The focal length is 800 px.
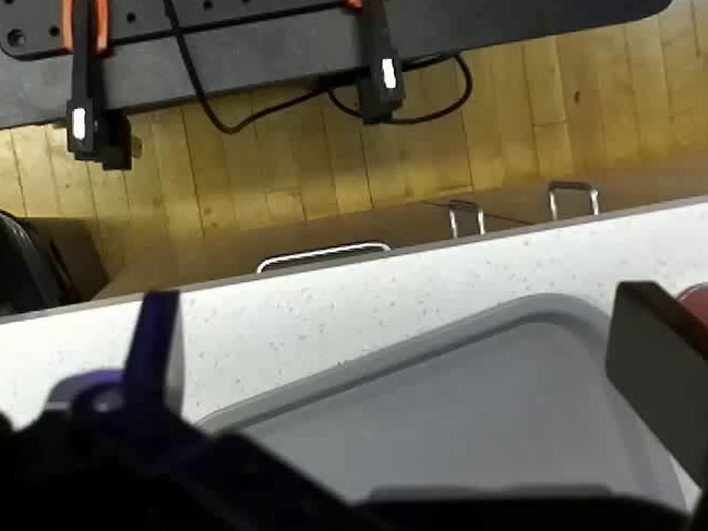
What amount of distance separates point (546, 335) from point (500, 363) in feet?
0.111

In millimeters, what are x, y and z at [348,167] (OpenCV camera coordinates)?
(-11, -167, 1357)

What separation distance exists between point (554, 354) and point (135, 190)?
0.947 meters

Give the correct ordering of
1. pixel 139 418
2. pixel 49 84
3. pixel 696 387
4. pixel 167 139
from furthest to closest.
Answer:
pixel 167 139
pixel 49 84
pixel 696 387
pixel 139 418

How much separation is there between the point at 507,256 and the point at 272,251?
1.826ft

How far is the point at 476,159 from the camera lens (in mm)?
1385

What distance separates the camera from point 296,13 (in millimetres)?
520

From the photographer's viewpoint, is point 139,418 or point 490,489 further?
point 490,489

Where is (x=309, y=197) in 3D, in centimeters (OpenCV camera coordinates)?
(-7.8, -11.5, 135.5)

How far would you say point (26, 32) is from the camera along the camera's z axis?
1.604ft

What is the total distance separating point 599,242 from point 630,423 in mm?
114

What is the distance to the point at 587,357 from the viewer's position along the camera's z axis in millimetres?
530

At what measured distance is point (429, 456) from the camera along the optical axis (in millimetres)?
523

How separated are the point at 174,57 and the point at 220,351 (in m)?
0.197

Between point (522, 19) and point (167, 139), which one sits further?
point (167, 139)

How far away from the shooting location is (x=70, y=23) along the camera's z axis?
483 mm

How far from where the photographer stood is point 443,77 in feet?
4.460

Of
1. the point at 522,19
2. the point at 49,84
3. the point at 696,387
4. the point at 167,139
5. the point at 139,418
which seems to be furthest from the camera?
the point at 167,139

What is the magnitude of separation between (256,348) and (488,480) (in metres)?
0.171

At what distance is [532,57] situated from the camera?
137.6 centimetres

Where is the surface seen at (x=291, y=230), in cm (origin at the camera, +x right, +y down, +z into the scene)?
(-9.9, -5.5, 123.8)

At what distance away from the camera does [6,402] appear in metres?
0.480

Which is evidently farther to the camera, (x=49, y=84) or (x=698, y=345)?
(x=49, y=84)
